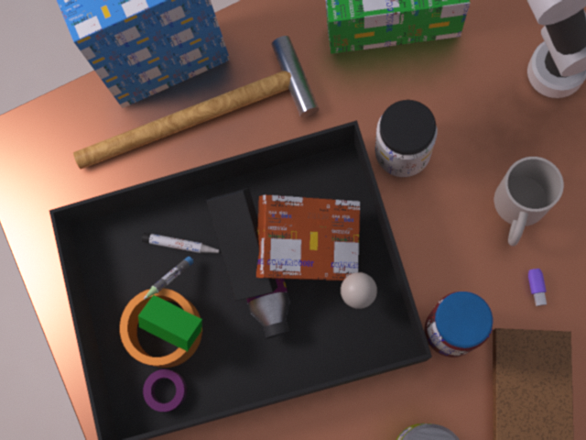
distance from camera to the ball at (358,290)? 1003 mm
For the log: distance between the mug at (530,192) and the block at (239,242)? 379 mm
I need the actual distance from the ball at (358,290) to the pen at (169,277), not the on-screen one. 235 mm
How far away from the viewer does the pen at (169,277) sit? 1052 mm
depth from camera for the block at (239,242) 1016 mm
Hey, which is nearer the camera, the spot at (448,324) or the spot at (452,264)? The spot at (448,324)
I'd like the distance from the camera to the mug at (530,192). 1095 mm
